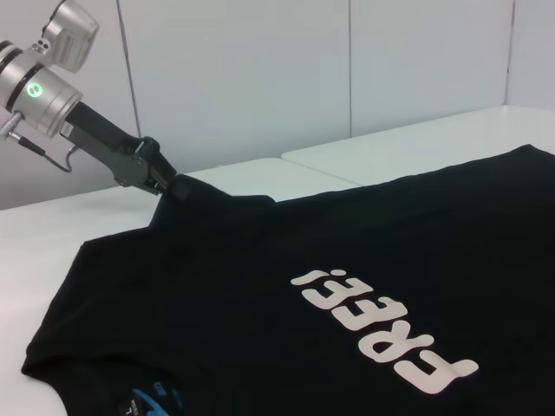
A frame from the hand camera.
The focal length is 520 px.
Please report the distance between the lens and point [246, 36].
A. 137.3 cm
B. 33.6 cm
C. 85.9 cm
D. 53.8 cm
C

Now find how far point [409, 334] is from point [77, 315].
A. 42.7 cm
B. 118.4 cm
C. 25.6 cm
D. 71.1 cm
C

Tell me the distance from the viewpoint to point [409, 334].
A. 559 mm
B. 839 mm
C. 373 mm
C

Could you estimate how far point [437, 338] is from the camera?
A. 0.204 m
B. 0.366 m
B

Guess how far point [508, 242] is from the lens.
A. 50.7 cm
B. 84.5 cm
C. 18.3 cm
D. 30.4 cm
A

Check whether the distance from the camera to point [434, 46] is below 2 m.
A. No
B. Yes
B

